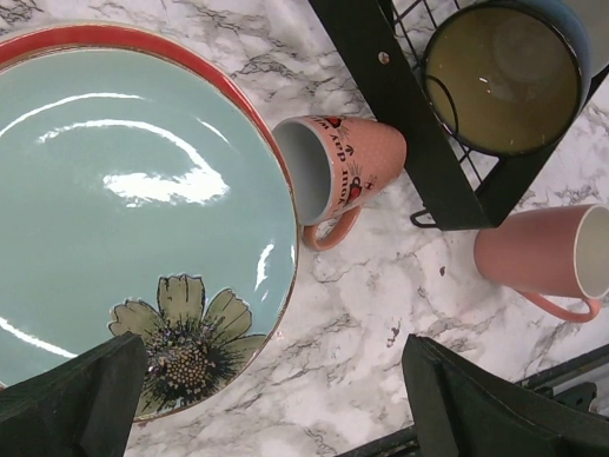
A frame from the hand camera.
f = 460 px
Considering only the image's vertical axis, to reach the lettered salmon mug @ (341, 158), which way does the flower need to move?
Up.

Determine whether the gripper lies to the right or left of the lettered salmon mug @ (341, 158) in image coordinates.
Left.

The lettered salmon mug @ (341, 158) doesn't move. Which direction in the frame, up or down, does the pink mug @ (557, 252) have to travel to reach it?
Up.

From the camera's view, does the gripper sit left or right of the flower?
Right.

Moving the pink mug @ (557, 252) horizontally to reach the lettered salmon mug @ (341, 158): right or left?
Left.

